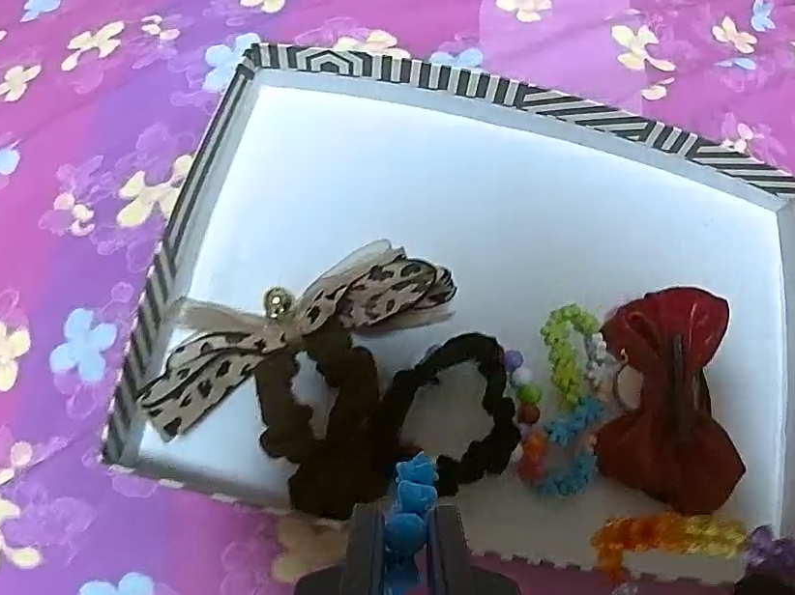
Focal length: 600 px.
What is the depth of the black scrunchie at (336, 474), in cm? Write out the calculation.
Real size: about 7.9 cm
Edges: (308, 334), (333, 519)
Size in pixels = sqrt((333 - 308)^2 + (519 - 334)^2) = 187 px
Depth = focal length * real size / size in pixels = 600 * 7.9 / 187 = 25.3 cm
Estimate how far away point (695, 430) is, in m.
0.251
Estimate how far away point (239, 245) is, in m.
0.279
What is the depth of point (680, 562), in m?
0.244
